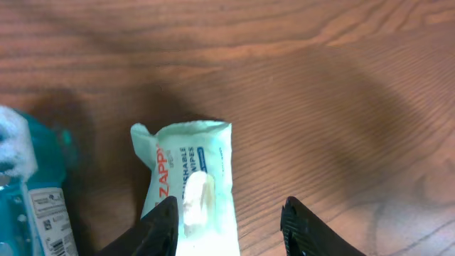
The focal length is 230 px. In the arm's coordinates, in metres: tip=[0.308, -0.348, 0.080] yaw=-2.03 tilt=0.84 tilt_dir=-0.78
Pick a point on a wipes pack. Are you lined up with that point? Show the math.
Wipes pack: pixel (190, 167)
Going straight down, the gripper lands at: (202, 209)
Error right in the picture: about -0.008 m
Error up in the picture: about 0.025 m
Picture right, in the arm's axes = (cos(yaw), sin(yaw)) = (cos(-2.03), sin(-2.03)) = (-0.443, -0.896)
Picture up, in the arm's axes = (-sin(yaw), cos(yaw)) = (0.896, -0.443)
Move = error right * picture right + error up * picture up = -0.008 * (-0.443, -0.896) + 0.025 * (0.896, -0.443) = (0.026, -0.004) m
Goal = tip + move = (0.308, -0.348) + (0.026, -0.004) = (0.334, -0.352) m
Length of the move = sqrt(0.026^2 + (-0.004)^2) = 0.026 m
Lined up (within 0.02 m)? 0.026 >= 0.02, so no
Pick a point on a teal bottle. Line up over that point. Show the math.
Teal bottle: pixel (39, 206)
Going straight down, the gripper lands at: (202, 209)
Error right in the picture: about -0.076 m
Error up in the picture: about 0.000 m
Picture right, in the arm's axes = (cos(yaw), sin(yaw)) = (cos(-2.03), sin(-2.03)) = (-0.443, -0.896)
Picture up, in the arm's axes = (-sin(yaw), cos(yaw)) = (0.896, -0.443)
Move = error right * picture right + error up * picture up = -0.076 * (-0.443, -0.896) + 0.000 * (0.896, -0.443) = (0.034, 0.068) m
Goal = tip + move = (0.308, -0.348) + (0.034, 0.068) = (0.342, -0.280) m
Length of the move = sqrt(0.034^2 + 0.068^2) = 0.076 m
Lined up before moving (within 0.02 m)? 0.076 >= 0.02, so no
